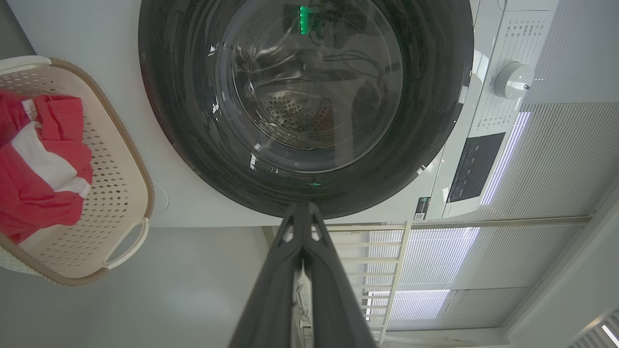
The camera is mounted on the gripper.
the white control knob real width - 5.0 centimetres
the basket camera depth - 33.1 centimetres
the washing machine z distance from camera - 39.7 centimetres
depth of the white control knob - 34.0 centimetres
